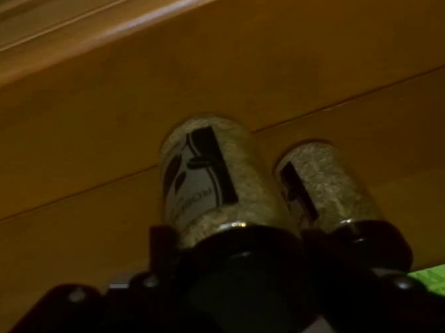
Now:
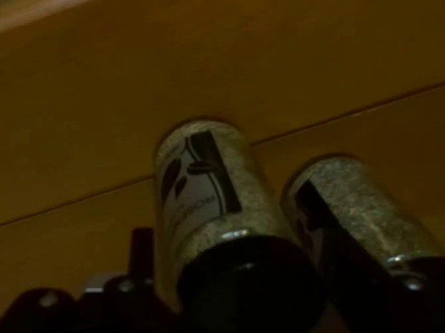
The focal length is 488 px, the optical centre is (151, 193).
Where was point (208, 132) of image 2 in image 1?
[209, 128]
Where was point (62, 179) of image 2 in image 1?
[103, 165]
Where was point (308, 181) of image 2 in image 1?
[289, 162]
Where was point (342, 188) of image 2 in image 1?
[314, 168]
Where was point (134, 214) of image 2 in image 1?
[158, 190]
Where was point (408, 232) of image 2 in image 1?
[359, 201]
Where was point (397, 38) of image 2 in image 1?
[356, 52]
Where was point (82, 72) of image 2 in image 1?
[118, 88]
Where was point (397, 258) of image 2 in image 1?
[348, 220]
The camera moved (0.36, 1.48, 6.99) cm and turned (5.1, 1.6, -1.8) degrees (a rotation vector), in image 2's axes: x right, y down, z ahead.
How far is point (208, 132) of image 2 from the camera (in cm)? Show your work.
Same point in image 1: (209, 128)
Lens distortion: small
Corrected for the turn = (209, 128) rotated by (-5.1, -1.6, 1.8) degrees = (196, 174)
Disparity in y = 174 − 132 = 42 px
Pixels from centre = 174 − 193 = -19 px
Depth = (focal length × move down − pixels from centre × move ahead) / disparity = (488 × 1.48 − (-19) × 6.99) / 42 = (722.24 − (-132.81)) / 42 = 855.05 / 42 = 20.4 cm
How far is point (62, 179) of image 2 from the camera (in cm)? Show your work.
Same point in image 1: (103, 165)
Lens distortion: small
Corrected for the turn = (103, 165) rotated by (-5.1, -1.6, 1.8) degrees = (89, 207)
Disparity in y = 207 − 179 = 28 px
Pixels from centre = 207 − 193 = 14 px
Depth = (focal length × move down − pixels from centre × move ahead) / disparity = (488 × 1.48 − 14 × 6.99) / 28 = (722.24 − 97.86) / 28 = 624.38 / 28 = 22.3 cm
